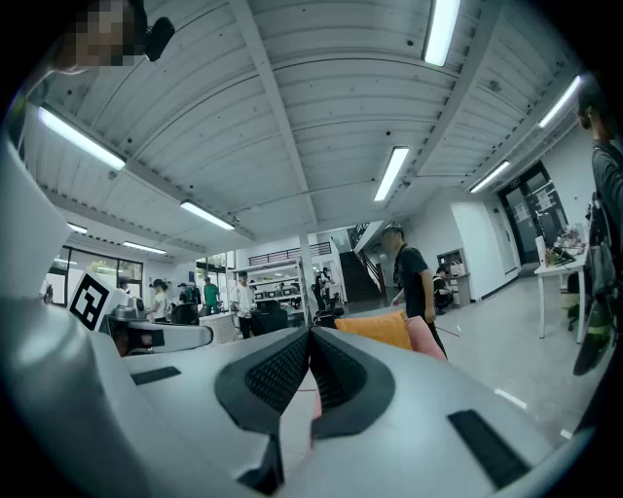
the pillow at <377, 331> camera range (m): 0.64
estimated depth of the surface at <231, 206> (m): 2.57
farther from viewpoint the surface at <407, 277> vs the surface at <293, 213>: surface at <293, 213>
viewer distance to the surface at <432, 174> (m): 2.31
nearest to cam (the surface at <212, 147>|the surface at <227, 227>): surface at <212, 147>
the surface at <190, 153> distance from viewpoint (m): 1.28
the surface at <407, 277> to the pillow at <377, 331> straight line (m): 0.63
